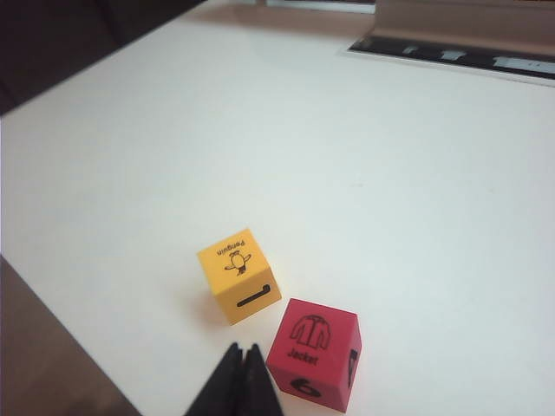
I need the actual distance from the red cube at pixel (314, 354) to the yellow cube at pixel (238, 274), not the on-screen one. 92 mm
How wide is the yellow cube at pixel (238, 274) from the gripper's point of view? 49 mm
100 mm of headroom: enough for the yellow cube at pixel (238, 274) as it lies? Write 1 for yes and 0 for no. 1
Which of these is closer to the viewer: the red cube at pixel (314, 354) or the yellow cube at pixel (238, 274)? the red cube
